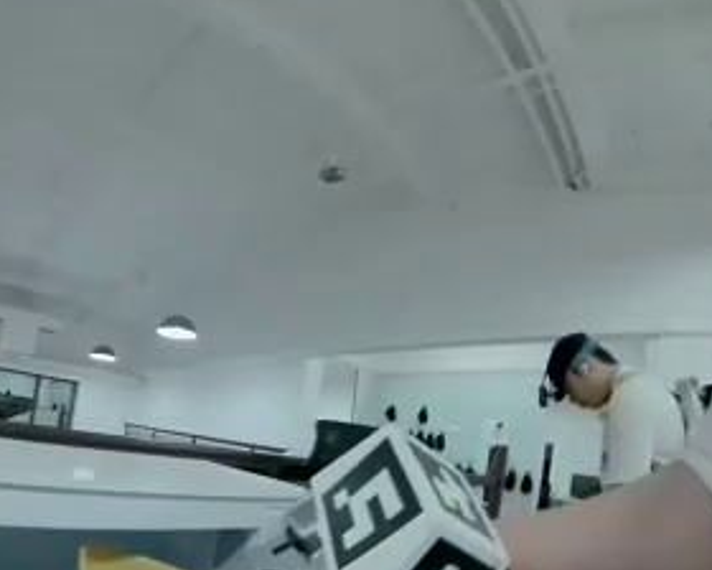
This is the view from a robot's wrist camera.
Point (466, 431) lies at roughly 5.26 meters from the camera.
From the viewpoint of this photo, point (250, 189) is 3.90 meters away.
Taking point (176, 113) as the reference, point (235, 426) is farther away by 2.28 meters.
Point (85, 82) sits 2.40 meters from the camera.
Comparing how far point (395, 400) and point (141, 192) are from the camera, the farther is point (395, 400).
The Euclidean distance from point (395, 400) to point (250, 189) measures 3.68 meters.
